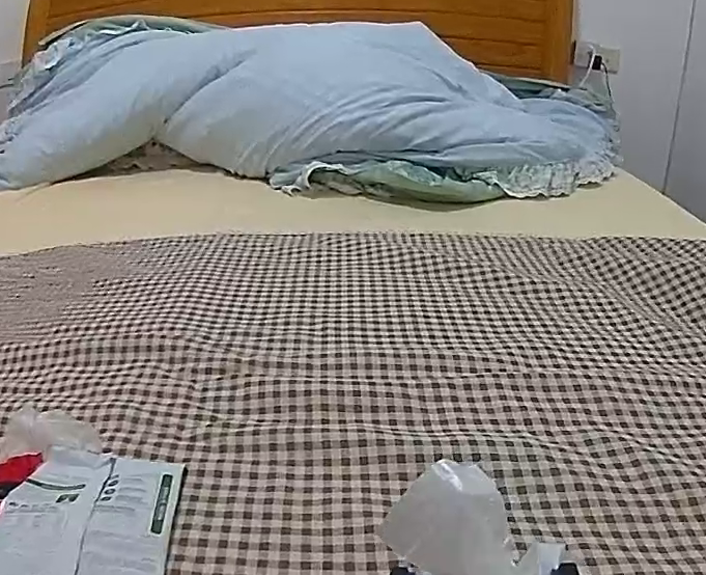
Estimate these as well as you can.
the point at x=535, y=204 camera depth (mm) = 1071
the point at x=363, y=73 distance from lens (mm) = 1180
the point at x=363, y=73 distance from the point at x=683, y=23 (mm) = 1375
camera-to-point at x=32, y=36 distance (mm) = 1851
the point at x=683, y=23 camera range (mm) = 1864
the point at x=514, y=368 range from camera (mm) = 543
